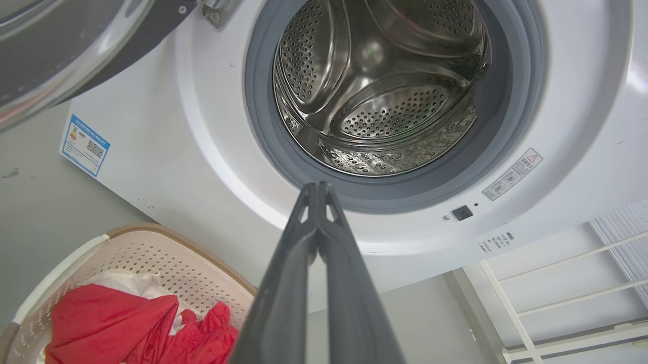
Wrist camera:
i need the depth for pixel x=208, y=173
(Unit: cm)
About 38.7 cm from the camera.
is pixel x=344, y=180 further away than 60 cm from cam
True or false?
false
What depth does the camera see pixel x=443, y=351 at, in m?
The depth is 1.055 m.
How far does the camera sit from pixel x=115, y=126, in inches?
14.3 in or so.
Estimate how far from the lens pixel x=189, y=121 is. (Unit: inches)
Estimated at 13.3 in.
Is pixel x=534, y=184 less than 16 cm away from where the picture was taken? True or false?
false
